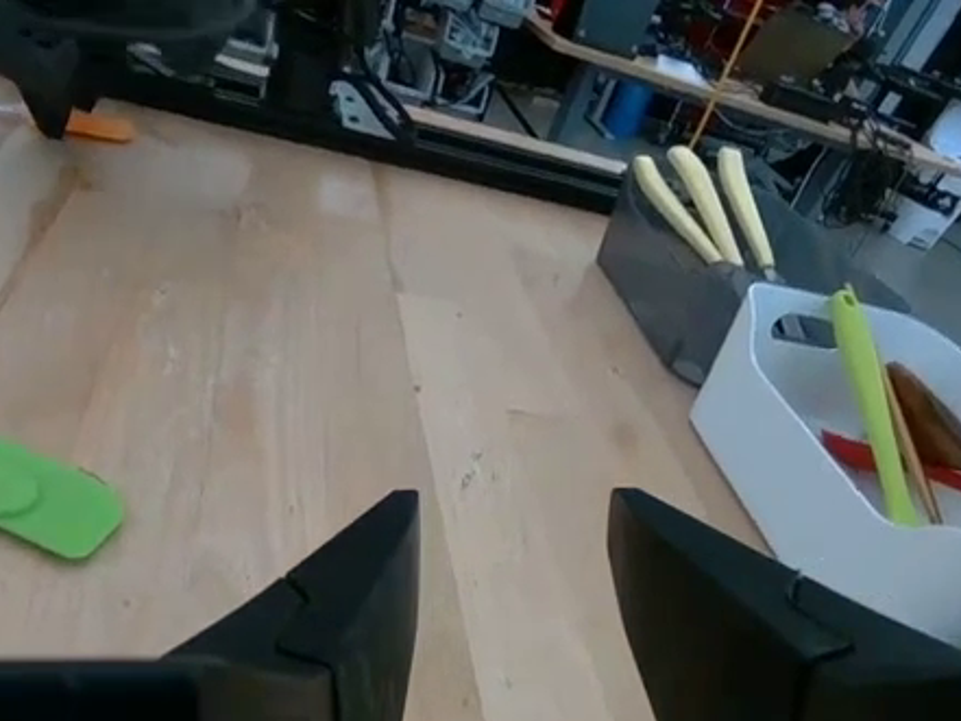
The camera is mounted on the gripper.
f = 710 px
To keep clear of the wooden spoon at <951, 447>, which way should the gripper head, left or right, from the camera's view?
left

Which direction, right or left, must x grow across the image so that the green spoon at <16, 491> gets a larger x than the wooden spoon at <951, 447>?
left

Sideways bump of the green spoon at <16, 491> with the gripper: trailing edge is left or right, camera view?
right

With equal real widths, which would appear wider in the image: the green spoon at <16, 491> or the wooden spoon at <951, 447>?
the green spoon

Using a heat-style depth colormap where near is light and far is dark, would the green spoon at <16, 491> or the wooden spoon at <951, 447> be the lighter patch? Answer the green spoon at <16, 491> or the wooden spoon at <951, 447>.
the green spoon

